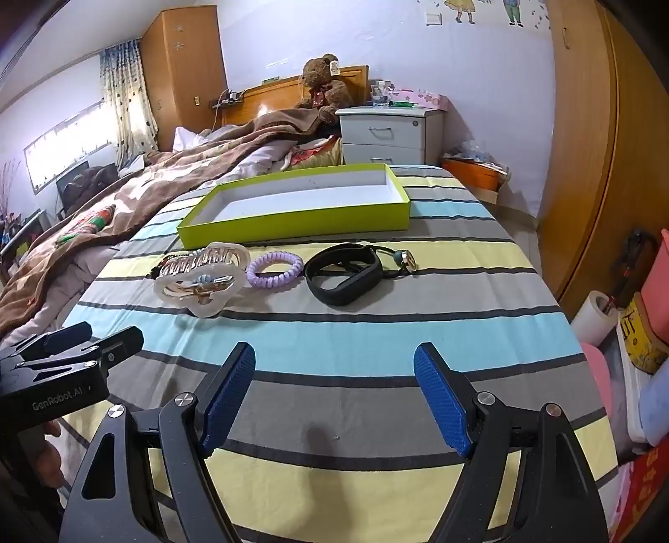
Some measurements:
### Along the viewing direction, how far away is the spot at pixel (159, 263)?
25.4 centimetres

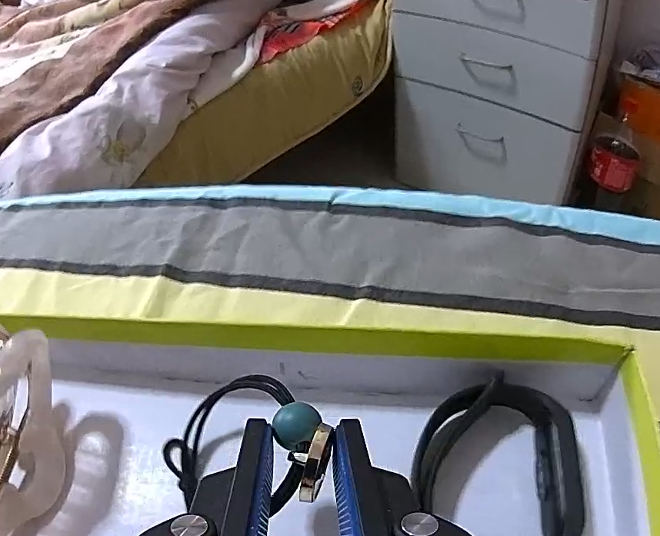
### Along the viewing direction, how far away is the spot at pixel (474, 114)?
84.1 centimetres

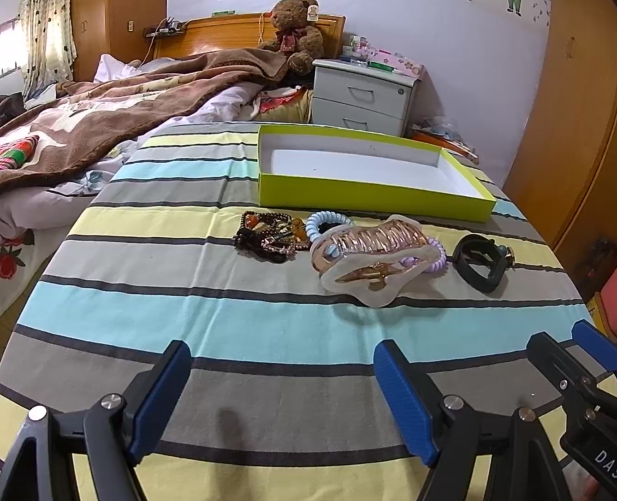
### Along the viewing direction, how far away is the spot at pixel (443, 322)?
18.5 centimetres

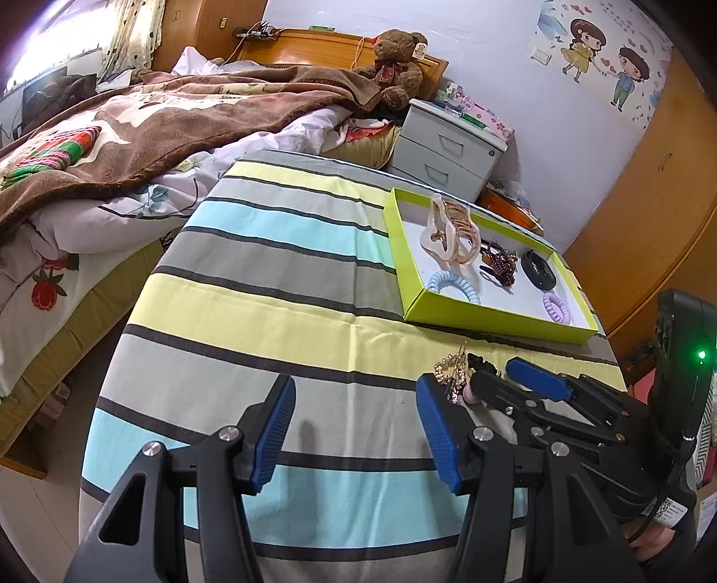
### Along the viewing direction, how far away is the spot at pixel (516, 298)?
26.6 centimetres

